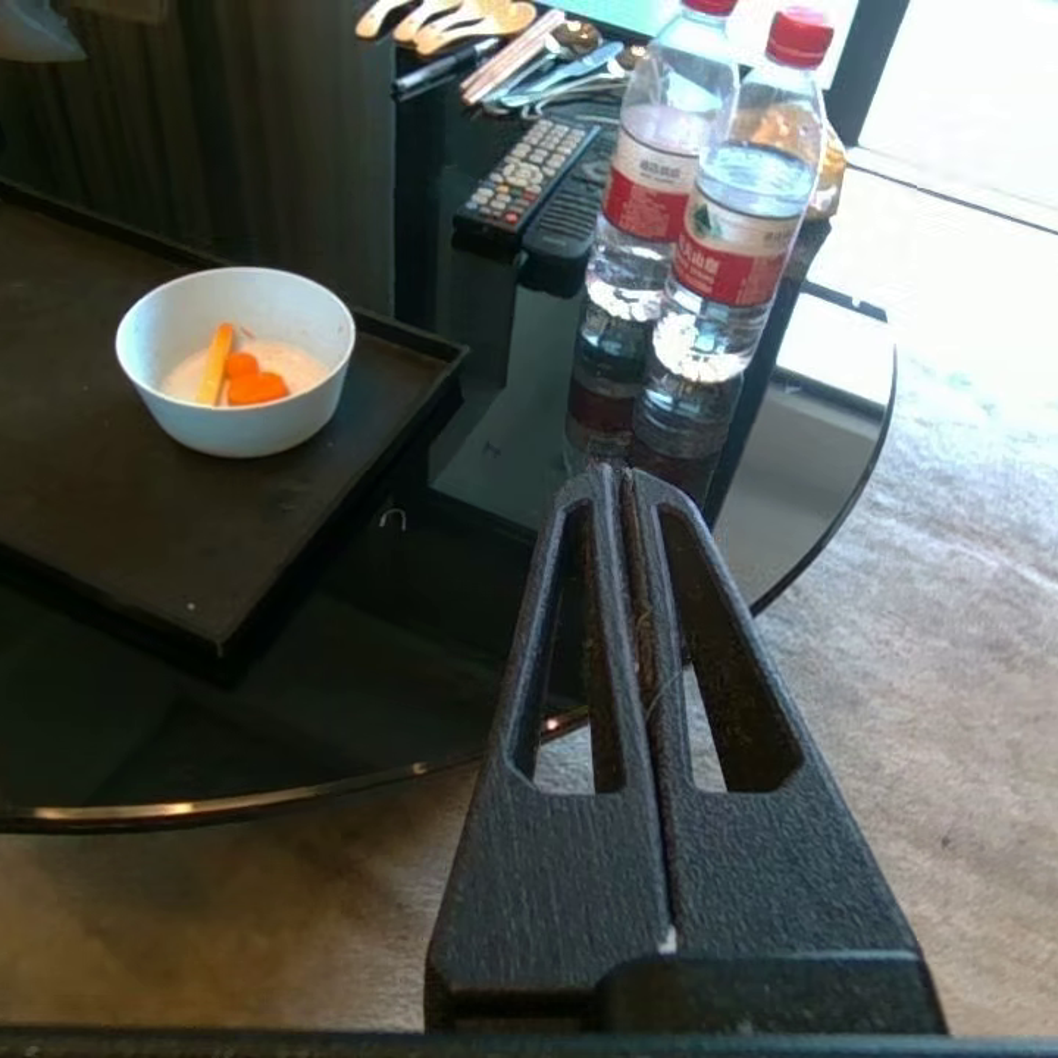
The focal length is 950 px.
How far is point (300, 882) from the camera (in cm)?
78.6
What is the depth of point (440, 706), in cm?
42.3
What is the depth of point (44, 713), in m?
0.40
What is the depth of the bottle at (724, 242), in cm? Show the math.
Physical size ≈ 6.2 cm
Edge pixels: (682, 228), (784, 264)
Size in pixels = √((784 - 682)² + (264 - 228)²) = 108 px
Depth = focal length × physical size / size in pixels = 950 × 6.2 / 108 = 54.5 cm
